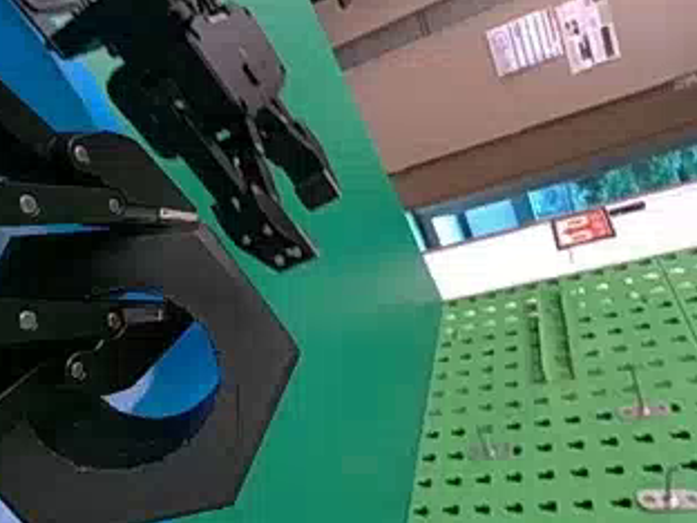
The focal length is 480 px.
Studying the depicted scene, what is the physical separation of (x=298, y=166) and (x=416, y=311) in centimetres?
76.4

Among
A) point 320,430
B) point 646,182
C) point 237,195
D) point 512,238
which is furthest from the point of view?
point 646,182

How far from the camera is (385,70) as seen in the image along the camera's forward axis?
94.85 inches

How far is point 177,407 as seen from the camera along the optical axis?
0.37 metres

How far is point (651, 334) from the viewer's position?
83.9 cm

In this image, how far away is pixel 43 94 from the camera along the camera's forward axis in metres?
0.33

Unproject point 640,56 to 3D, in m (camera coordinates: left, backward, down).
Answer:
(-1.336, -2.093, -0.940)

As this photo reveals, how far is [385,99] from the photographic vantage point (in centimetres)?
247.2

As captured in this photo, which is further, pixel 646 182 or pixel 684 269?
pixel 646 182

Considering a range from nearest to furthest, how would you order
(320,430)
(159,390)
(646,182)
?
(159,390)
(320,430)
(646,182)

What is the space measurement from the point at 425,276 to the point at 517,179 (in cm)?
163.0

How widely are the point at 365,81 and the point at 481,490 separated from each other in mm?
2145

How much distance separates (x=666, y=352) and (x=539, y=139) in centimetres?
182.7

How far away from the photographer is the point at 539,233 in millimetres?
1487

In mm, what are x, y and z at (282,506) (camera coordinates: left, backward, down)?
(70, -520, 262)

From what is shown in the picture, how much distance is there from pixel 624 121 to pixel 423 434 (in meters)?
2.09

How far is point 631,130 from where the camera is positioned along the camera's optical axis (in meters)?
2.27

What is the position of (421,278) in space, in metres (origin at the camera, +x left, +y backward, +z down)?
(-0.170, -1.115, 0.039)

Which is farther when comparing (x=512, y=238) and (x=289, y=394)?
(x=512, y=238)

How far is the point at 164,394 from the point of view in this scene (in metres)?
0.38

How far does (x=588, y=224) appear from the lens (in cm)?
140.5

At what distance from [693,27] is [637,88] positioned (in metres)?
0.31

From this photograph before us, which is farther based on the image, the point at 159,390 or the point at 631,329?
the point at 631,329
